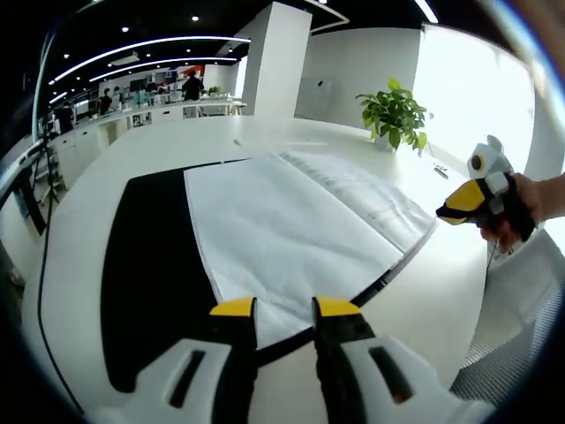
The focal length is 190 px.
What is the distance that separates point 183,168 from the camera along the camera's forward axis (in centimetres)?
29.7

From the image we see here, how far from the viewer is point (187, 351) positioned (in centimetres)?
4.7

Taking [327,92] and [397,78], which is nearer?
[397,78]

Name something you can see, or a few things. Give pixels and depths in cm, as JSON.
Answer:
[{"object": "potted plant", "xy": [395, 112], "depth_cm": 64.4}]

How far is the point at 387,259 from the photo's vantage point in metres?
0.172

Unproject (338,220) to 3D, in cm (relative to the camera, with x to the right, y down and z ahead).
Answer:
(6.4, 1.0, 21.6)

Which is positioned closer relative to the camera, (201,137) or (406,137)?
(201,137)

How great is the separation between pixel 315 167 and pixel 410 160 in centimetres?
69.4

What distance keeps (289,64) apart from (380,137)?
96.74 inches

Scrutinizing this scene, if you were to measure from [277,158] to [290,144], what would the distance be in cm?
17.5

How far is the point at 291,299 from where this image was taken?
0.436 feet

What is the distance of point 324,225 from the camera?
0.675ft

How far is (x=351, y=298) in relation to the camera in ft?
0.450

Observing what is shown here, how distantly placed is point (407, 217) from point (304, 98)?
3704mm

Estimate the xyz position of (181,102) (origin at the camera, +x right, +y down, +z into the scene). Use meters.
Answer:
(-1.588, -1.676, 2.169)

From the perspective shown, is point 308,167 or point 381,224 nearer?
point 381,224

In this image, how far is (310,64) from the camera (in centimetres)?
291.0

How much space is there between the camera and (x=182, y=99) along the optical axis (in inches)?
131.47
